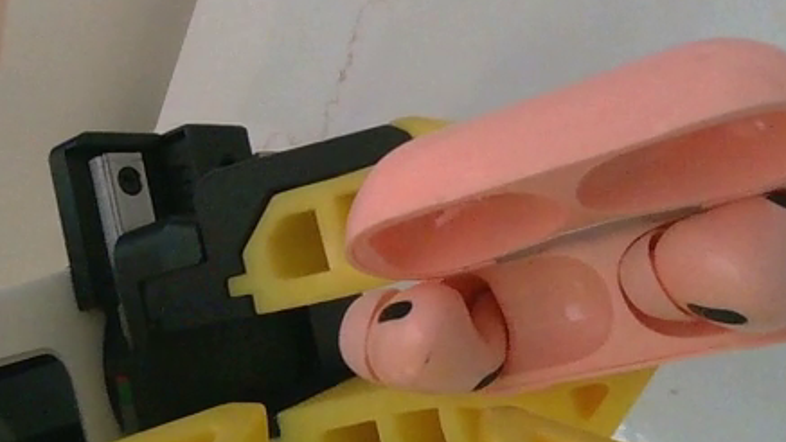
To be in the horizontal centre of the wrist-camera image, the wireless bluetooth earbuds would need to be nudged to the left.
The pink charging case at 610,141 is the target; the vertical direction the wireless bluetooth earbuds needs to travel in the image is up.
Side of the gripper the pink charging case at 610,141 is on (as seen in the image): right
